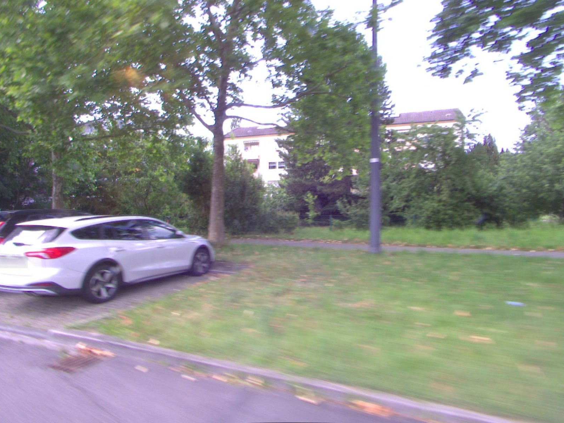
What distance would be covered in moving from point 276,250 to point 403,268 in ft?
18.3

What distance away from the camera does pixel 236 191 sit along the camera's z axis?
19.3m

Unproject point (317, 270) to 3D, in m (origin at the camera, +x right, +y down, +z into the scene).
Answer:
(0.84, 1.36, 8.26)

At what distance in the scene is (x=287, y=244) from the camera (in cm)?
1540

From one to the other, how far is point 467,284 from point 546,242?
31.2 ft

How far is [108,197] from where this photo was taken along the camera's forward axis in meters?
38.9

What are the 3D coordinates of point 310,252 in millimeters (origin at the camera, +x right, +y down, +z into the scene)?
(991, 1400, 12120)

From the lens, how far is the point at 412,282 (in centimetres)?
647

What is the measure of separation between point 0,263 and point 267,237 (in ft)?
40.9

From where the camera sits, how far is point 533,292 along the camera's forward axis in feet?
17.7

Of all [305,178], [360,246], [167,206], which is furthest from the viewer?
[305,178]

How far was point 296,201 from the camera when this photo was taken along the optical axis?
2997 cm

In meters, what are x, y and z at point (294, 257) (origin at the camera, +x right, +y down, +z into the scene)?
(0.38, 1.30, 10.22)

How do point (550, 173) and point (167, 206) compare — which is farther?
point (167, 206)

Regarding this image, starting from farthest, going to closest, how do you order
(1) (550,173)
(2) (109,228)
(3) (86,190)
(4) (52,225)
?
(3) (86,190) > (1) (550,173) > (2) (109,228) > (4) (52,225)

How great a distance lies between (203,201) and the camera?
19.3 metres

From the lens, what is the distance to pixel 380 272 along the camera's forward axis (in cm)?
767

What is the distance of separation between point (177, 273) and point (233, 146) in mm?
16091

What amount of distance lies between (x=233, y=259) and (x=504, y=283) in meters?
6.82

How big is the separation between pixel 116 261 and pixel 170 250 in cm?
141

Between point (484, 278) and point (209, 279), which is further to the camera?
point (209, 279)

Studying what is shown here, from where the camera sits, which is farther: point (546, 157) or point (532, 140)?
point (532, 140)

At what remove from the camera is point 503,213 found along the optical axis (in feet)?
64.8
